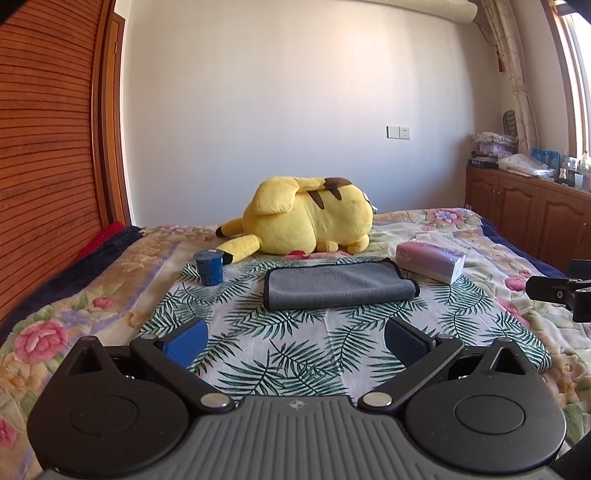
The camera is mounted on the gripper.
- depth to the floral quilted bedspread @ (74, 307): 41 centimeters.
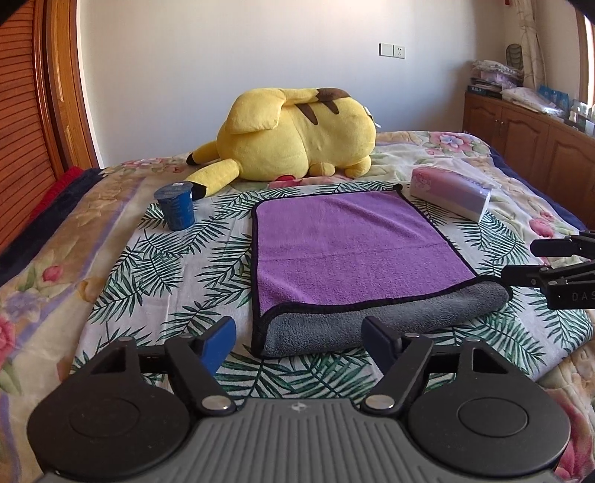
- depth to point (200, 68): 117 centimeters.
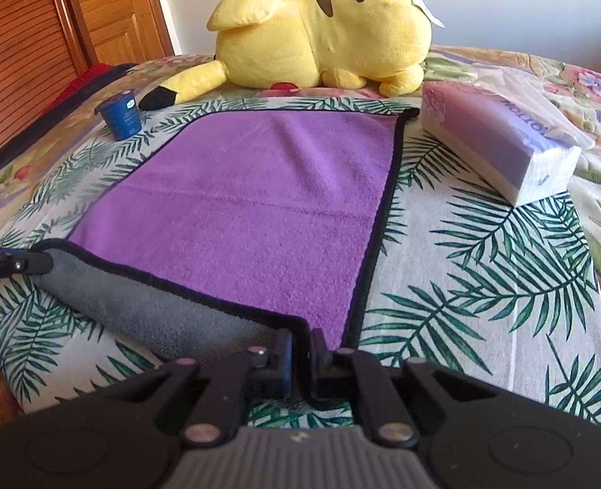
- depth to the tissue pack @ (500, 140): 21 centimeters.
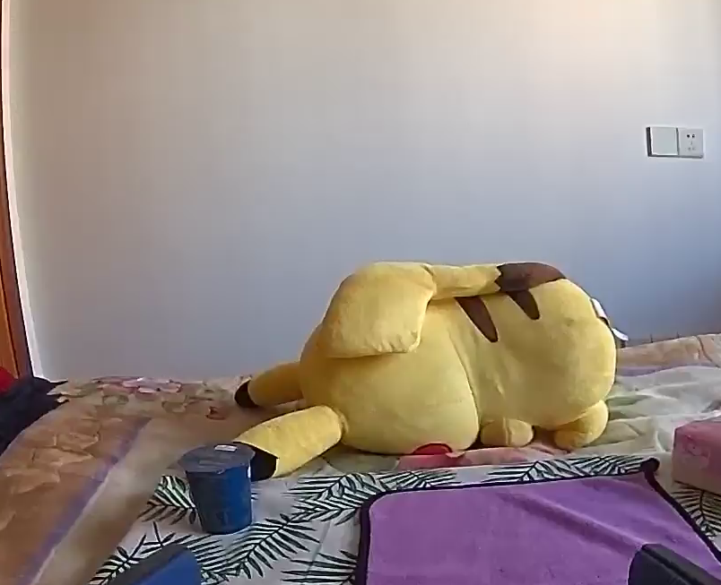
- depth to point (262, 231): 174 centimeters.
